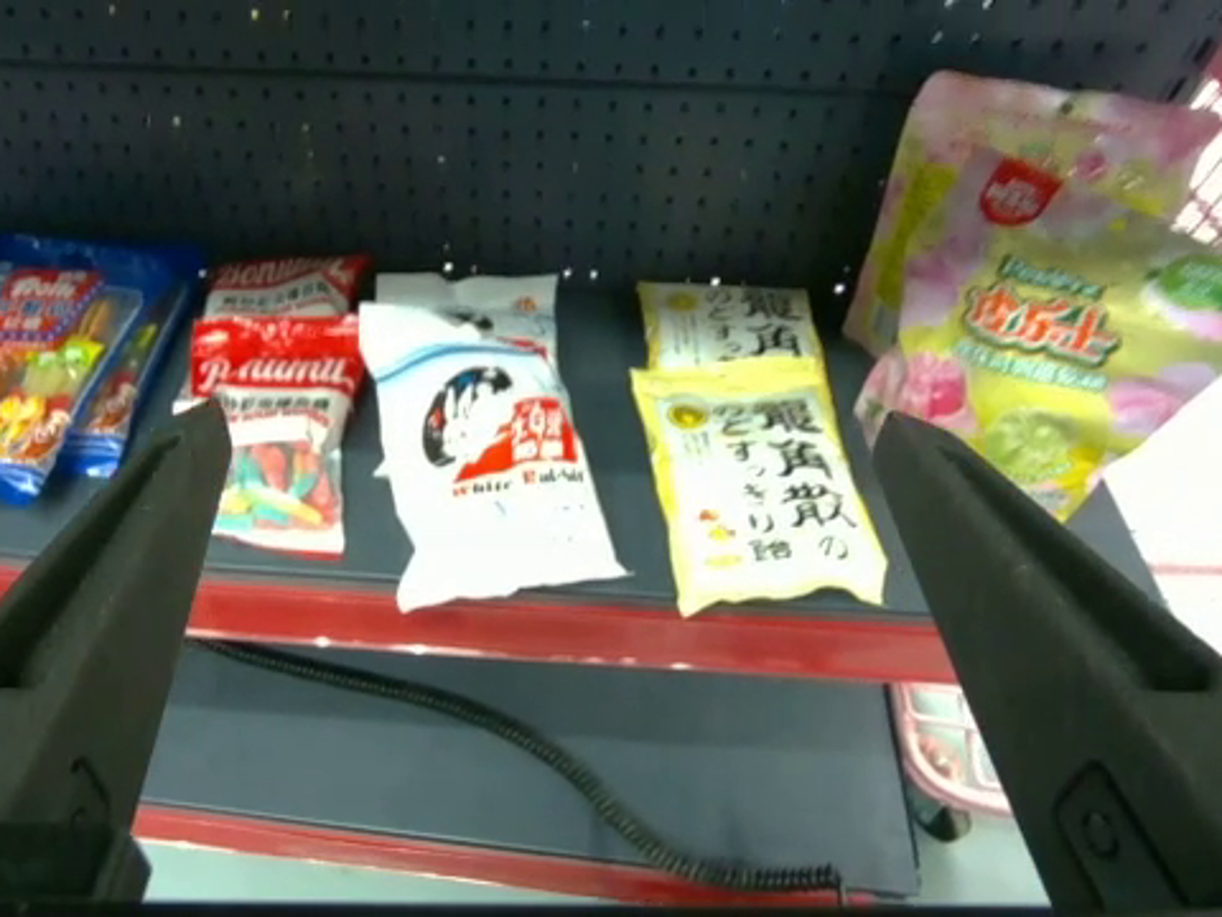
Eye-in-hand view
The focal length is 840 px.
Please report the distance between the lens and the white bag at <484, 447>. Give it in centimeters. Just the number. 51.7
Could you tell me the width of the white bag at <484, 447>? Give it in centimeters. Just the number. 12.1
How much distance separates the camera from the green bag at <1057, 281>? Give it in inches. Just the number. 17.8
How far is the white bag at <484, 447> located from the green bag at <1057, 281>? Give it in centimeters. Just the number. 32.8
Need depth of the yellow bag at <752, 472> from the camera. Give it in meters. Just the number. 0.531
